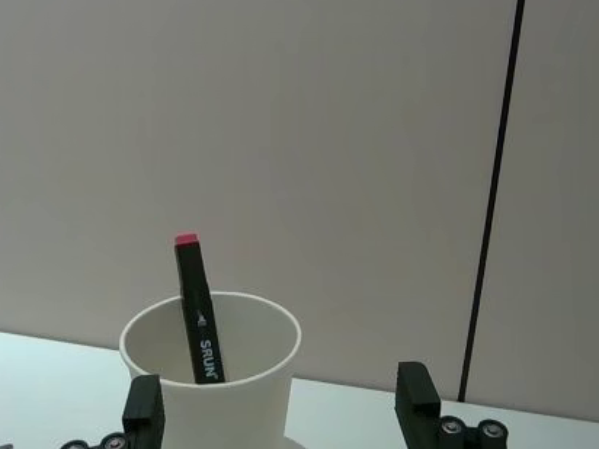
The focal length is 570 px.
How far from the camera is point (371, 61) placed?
1.156 feet

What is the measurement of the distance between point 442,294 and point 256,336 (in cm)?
15.2

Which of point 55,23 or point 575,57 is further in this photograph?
point 55,23

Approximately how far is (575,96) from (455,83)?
67mm

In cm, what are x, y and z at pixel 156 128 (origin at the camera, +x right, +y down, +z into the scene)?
(-10.1, -6.7, 39.7)

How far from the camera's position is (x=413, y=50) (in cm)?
34.5

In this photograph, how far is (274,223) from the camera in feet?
1.34

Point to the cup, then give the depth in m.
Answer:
(214, 420), 0.255 m

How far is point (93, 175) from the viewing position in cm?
42.1

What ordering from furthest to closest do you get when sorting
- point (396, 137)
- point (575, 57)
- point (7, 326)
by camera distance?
1. point (7, 326)
2. point (396, 137)
3. point (575, 57)

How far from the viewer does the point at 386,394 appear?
0.43 m

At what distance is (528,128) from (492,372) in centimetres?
18.1

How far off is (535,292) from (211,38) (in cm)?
27.4

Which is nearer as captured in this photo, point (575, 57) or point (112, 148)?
point (575, 57)

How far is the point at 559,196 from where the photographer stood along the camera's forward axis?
1.197 feet

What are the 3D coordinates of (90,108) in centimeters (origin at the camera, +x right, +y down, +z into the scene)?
(-14.9, -8.3, 39.9)

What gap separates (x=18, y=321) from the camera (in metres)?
0.49

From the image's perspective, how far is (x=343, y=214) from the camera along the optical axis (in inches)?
15.64
